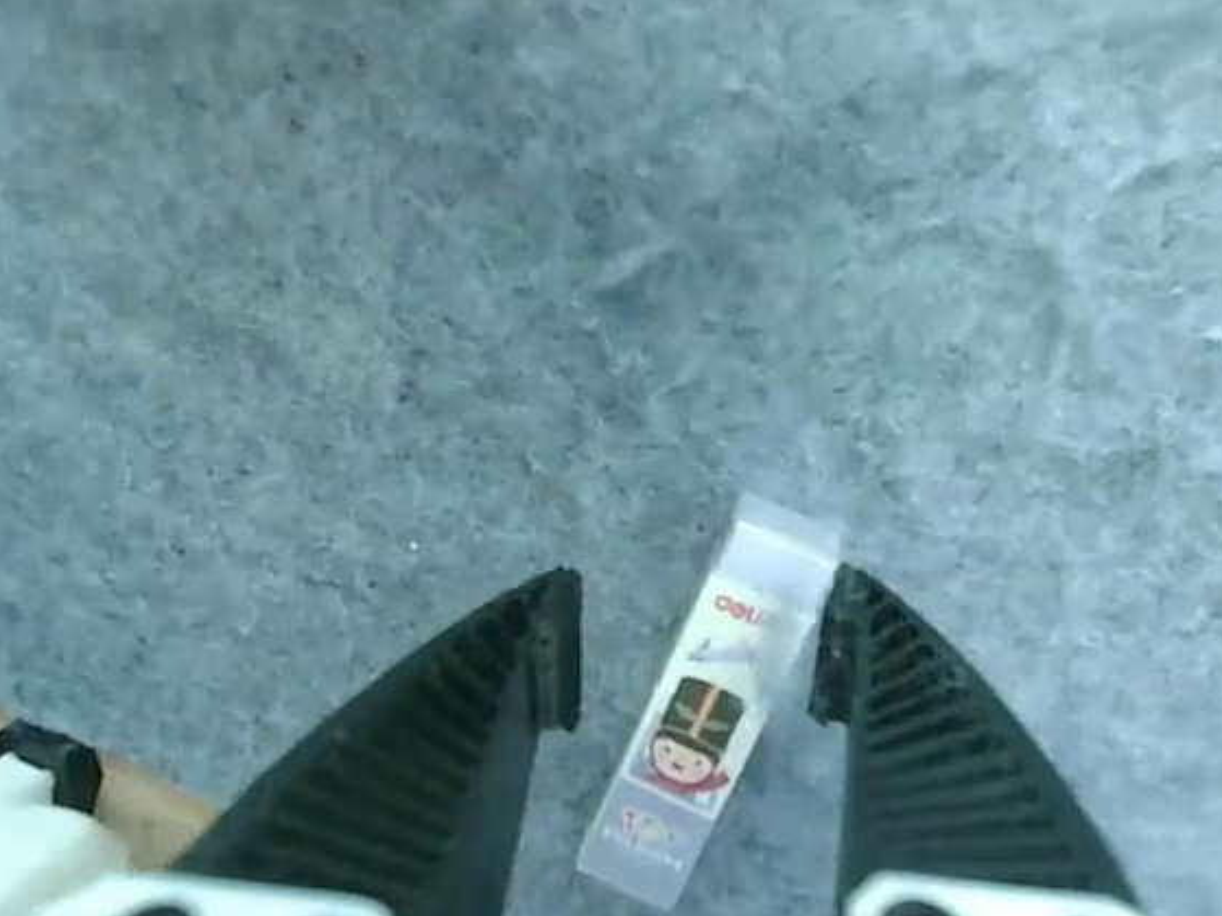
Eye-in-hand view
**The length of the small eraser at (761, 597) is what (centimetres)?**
Around 6.3 centimetres.

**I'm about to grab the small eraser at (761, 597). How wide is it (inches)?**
Around 0.6 inches.

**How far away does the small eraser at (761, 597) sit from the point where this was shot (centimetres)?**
Around 13.6 centimetres.

